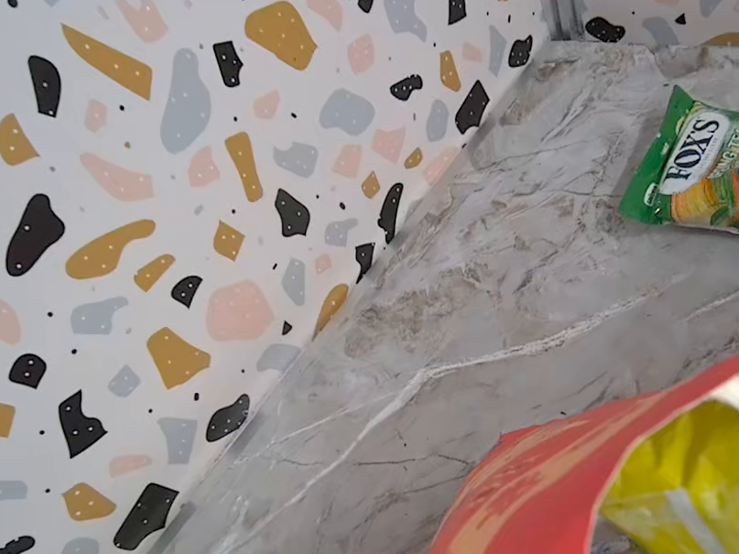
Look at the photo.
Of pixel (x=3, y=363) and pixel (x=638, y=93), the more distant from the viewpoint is pixel (x=638, y=93).
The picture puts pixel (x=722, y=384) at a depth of 3 inches.
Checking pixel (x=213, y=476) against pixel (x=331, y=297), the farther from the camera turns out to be pixel (x=331, y=297).
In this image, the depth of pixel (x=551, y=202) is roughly 22 inches.
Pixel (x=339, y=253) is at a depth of 24 inches.
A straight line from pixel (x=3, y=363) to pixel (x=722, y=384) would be 18 inches long.
